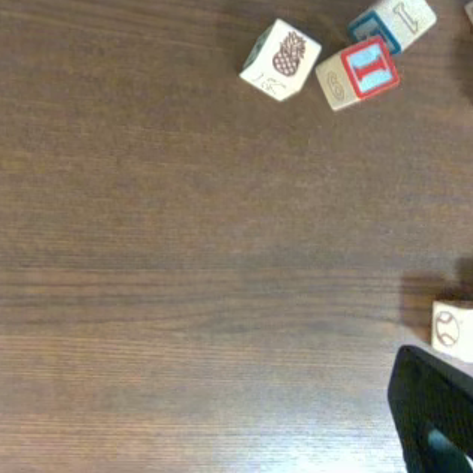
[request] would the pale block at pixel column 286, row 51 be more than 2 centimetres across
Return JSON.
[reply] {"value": true}
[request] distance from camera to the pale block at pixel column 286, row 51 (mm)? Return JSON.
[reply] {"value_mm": 272}
